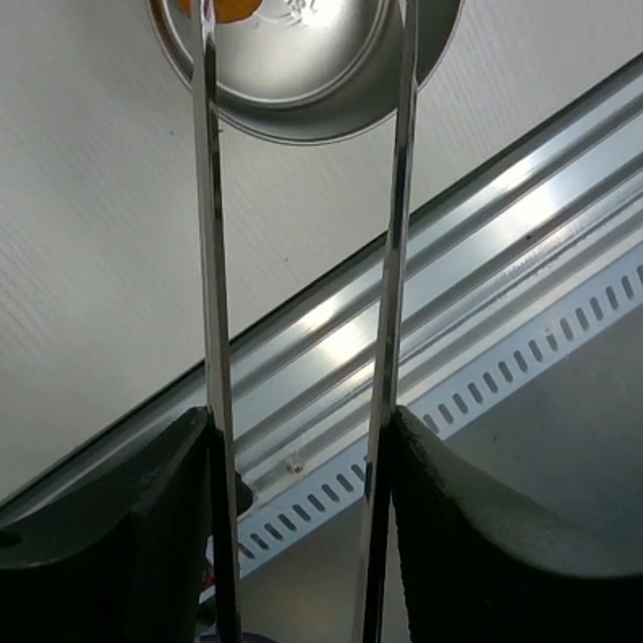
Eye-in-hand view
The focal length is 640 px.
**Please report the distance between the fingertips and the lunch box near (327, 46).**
Approximately 19.8 cm.

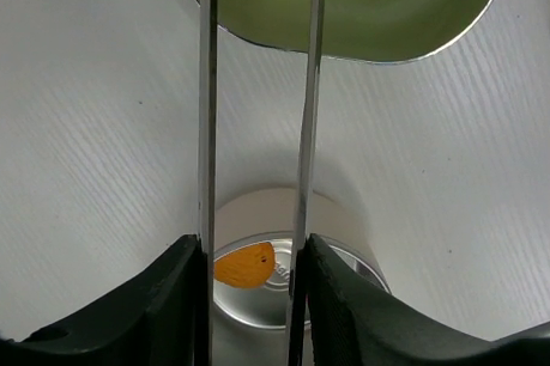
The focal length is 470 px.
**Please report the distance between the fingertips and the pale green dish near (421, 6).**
Approximately 15.5 cm.

